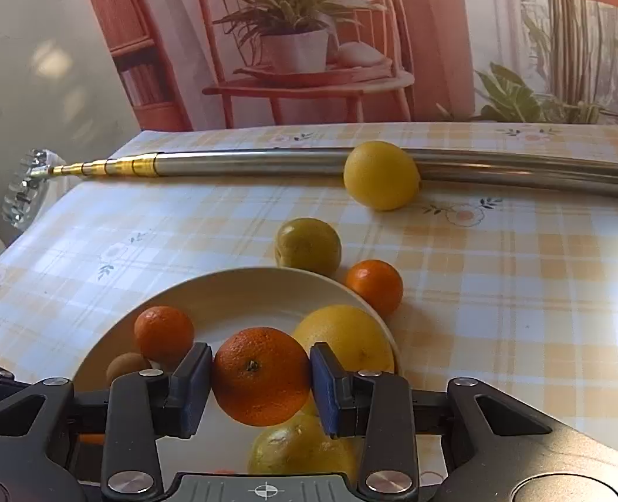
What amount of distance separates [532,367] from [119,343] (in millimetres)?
254

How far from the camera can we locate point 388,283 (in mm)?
256

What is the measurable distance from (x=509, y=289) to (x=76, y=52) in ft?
4.327

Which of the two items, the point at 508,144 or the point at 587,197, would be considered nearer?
the point at 587,197

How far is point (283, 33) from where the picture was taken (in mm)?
763

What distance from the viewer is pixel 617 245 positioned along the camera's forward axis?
26.7 centimetres

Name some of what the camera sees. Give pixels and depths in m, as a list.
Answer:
- smaller tangerine (262,374): 0.125 m

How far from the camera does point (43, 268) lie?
0.407 m

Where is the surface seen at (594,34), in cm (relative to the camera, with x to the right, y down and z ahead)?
(45.8, -33.1, 51.8)

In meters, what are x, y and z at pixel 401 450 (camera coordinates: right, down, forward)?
(0.016, 0.033, 0.067)

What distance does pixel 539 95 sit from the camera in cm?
63.5

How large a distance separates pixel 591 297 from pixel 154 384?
0.265 metres

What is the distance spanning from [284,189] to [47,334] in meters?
0.257

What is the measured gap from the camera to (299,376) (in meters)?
0.129

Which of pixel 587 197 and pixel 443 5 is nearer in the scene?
pixel 587 197

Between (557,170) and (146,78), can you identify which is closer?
(557,170)

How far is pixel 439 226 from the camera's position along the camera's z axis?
33.0cm

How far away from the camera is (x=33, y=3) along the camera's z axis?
3.131 ft
